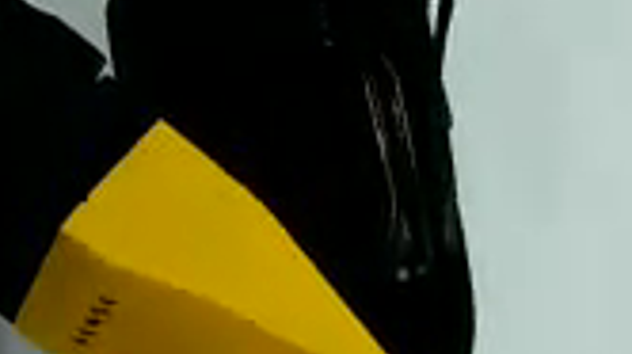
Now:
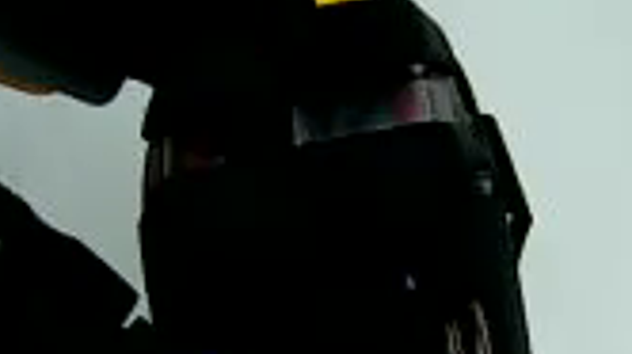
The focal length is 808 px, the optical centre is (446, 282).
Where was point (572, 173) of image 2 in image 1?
[531, 0]
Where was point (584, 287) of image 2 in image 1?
[539, 103]
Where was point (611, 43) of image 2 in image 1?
out of view
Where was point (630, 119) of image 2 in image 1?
out of view
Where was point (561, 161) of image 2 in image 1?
out of view
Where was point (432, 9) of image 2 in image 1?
out of view
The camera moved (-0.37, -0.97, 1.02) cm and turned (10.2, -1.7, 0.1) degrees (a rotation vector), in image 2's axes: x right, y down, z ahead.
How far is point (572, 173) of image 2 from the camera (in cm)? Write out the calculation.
Same point in image 1: (531, 0)
Lens distortion: too large to triangulate
Depth by eye ~ 20.1 cm
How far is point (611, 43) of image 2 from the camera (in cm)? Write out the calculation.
Same point in image 1: out of view, so can't triangulate
Depth by eye ~ 23.3 cm
